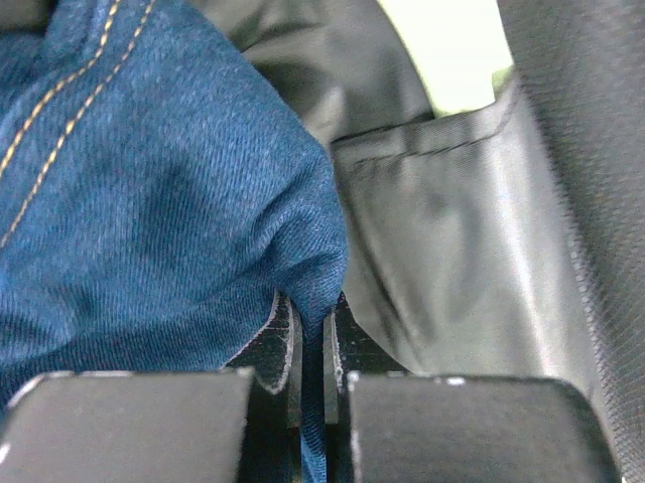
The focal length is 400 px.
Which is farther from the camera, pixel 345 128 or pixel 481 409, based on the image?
pixel 345 128

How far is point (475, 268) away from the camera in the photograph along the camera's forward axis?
15.4cm

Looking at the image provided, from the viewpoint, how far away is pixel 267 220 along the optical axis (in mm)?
124

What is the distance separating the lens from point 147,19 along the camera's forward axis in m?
0.107

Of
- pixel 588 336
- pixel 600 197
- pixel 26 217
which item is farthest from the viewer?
pixel 588 336

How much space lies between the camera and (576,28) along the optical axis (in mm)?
118

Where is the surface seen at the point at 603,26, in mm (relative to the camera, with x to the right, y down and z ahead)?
(82, -63, 114)

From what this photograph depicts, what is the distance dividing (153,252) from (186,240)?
0.011 metres

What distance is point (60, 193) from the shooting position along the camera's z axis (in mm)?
109

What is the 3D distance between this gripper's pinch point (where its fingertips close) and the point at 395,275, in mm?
49

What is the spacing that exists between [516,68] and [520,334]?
0.105 m

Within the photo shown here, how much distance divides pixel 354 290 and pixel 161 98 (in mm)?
129

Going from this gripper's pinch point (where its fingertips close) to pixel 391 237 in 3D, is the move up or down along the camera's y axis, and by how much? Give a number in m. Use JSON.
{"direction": "up", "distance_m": 0.023}

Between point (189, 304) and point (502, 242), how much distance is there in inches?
4.41

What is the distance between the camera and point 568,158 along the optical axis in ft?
0.463

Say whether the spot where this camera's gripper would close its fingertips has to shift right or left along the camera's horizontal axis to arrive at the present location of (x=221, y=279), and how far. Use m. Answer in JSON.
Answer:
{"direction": "left", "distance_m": 0.030}

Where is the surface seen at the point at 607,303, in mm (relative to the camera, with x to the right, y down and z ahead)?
(122, 26, 166)

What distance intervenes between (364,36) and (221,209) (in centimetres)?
7.2

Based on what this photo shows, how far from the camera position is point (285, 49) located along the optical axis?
0.140 m

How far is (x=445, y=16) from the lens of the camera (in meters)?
0.118

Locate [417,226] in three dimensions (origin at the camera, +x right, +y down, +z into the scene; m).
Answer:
(0.039, -0.006, 0.159)

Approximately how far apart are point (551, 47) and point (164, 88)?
121mm

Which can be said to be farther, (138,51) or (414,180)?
(414,180)

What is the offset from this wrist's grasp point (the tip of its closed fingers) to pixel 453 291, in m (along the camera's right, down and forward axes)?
(0.058, 0.000, 0.019)

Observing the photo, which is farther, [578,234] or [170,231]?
[578,234]

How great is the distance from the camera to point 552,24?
0.121m

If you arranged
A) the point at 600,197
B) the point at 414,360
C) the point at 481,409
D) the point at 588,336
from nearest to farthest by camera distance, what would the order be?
the point at 481,409 → the point at 600,197 → the point at 588,336 → the point at 414,360
